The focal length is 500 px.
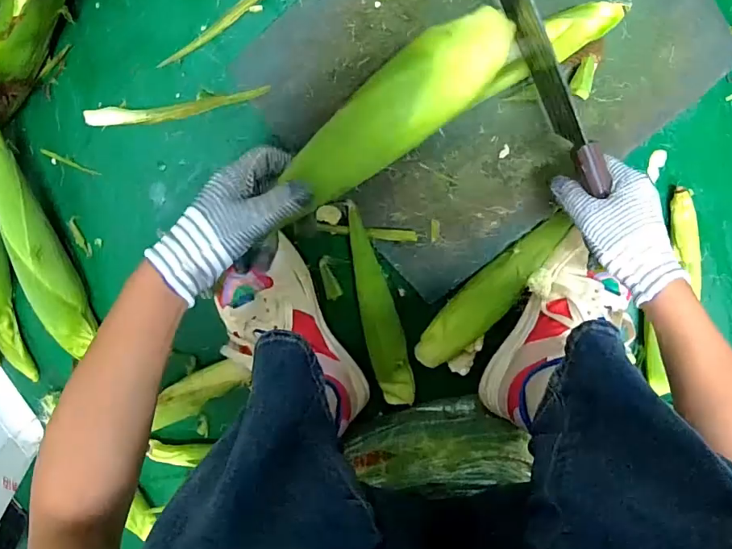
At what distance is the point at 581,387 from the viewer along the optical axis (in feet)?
1.039

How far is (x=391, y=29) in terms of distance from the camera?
0.395 metres

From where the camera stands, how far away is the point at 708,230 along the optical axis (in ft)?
1.577

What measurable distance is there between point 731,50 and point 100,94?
67.3 cm

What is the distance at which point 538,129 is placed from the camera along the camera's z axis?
1.394 ft

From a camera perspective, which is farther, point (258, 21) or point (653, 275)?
point (258, 21)

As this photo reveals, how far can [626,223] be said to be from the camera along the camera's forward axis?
33.7 cm

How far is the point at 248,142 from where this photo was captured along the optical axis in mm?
454

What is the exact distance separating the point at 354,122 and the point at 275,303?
0.188 meters

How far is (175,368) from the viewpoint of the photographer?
0.568m

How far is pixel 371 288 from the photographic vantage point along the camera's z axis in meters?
0.490

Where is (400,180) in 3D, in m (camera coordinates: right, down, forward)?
(0.031, -0.087, 0.455)

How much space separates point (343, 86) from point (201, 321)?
0.299 m

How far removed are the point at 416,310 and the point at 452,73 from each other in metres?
0.255

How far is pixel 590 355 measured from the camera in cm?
30.9

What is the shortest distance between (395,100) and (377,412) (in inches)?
14.66

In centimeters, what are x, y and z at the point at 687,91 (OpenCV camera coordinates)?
(32.3, -18.7, 40.5)

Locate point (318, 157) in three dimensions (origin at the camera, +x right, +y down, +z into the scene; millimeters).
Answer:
(-38, -87, 368)

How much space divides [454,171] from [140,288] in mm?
293
